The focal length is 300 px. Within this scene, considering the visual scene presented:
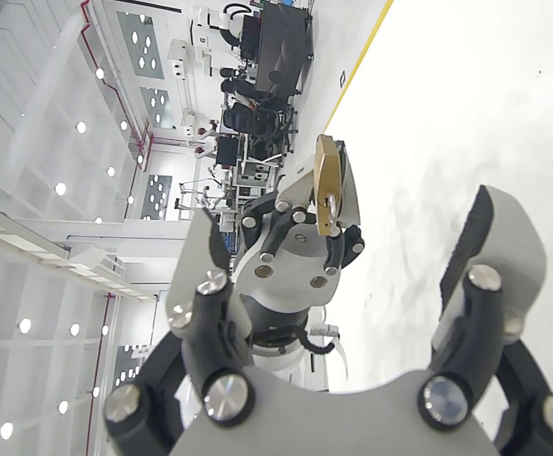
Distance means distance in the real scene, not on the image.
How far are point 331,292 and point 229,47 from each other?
455.1 cm

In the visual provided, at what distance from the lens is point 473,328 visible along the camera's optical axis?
65 mm

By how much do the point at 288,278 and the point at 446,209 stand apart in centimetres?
14.9

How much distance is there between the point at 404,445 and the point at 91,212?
6.291m

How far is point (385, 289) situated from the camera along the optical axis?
0.347 metres

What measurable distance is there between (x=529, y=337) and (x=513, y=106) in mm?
150

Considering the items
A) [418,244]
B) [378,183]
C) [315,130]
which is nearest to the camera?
[418,244]

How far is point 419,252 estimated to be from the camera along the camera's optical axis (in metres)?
0.277

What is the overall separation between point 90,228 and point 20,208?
1.005 metres

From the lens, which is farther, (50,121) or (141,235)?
(141,235)

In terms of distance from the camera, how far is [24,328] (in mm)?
4337

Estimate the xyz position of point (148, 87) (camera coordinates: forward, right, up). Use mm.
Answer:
(5705, -2346, 2628)

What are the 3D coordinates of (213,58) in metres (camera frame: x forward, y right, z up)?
(4.454, -0.928, 2.582)

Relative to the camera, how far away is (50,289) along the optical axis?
4.822 meters

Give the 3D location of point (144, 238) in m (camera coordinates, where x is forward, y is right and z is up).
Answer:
(5.061, -2.008, -0.157)

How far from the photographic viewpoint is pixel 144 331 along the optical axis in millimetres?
6245

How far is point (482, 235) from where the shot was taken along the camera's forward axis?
0.078 meters

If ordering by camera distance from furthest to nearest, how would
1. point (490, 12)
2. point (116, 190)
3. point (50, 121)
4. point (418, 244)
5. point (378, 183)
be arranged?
1. point (116, 190)
2. point (50, 121)
3. point (378, 183)
4. point (418, 244)
5. point (490, 12)

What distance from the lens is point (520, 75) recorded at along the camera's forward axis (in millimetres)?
157

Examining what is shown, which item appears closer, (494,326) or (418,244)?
(494,326)

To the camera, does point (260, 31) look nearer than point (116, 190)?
Yes

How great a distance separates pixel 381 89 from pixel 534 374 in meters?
0.363

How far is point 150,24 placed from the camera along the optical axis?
489.8 cm
